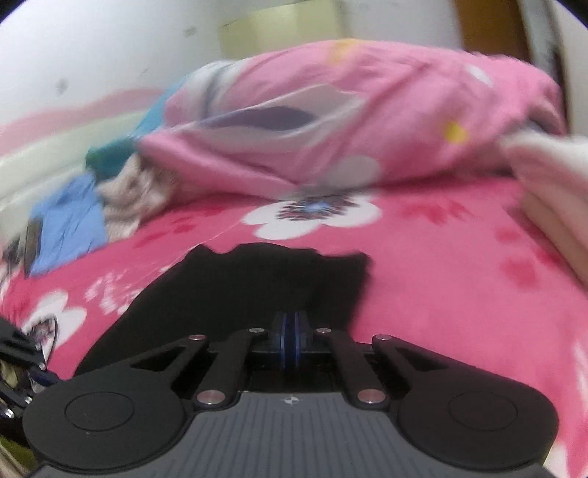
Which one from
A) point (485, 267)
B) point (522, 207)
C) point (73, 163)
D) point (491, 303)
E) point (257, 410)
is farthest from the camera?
point (73, 163)

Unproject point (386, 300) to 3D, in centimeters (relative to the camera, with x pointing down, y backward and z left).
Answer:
(4.4, -22.1, -8.0)

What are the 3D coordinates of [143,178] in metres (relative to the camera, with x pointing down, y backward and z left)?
(-0.172, -0.570, 0.363)

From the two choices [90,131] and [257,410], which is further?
[90,131]

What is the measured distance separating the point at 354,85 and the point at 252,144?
0.216 meters

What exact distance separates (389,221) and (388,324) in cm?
19.2

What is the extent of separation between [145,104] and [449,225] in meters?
1.587

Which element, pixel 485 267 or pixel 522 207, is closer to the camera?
pixel 485 267

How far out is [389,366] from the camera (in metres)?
0.070

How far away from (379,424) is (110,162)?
810mm

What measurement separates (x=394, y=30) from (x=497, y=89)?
71.06 inches

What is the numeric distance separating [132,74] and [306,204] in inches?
57.95

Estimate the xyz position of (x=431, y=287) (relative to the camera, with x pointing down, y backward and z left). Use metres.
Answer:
(0.035, -0.225, -0.127)

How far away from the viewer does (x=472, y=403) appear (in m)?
0.046

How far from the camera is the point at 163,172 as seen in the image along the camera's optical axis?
1.951ft

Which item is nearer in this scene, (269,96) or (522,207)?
(522,207)

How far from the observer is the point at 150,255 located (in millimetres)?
375

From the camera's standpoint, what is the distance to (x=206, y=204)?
1.825 feet

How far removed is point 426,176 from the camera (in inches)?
18.73

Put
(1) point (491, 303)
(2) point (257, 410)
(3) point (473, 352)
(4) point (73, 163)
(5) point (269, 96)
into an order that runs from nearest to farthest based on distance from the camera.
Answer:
(2) point (257, 410), (3) point (473, 352), (1) point (491, 303), (5) point (269, 96), (4) point (73, 163)

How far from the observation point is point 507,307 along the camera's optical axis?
0.585 feet

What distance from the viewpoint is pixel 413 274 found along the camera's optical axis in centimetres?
24.6

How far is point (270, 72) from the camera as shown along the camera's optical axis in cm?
44.0
